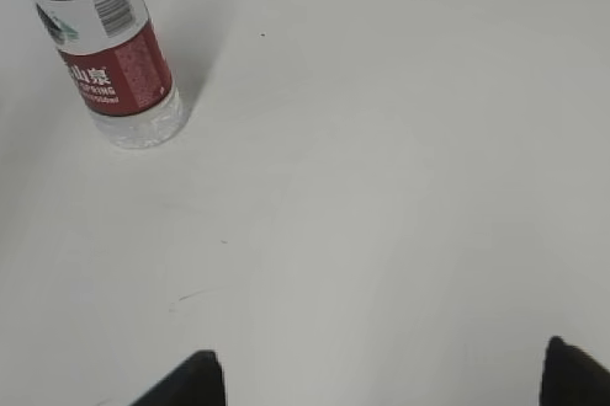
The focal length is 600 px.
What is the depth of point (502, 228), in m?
0.405
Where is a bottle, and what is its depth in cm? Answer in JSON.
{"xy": [99, 28], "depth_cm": 36.0}
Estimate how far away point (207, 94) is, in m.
0.479
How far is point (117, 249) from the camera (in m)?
0.397
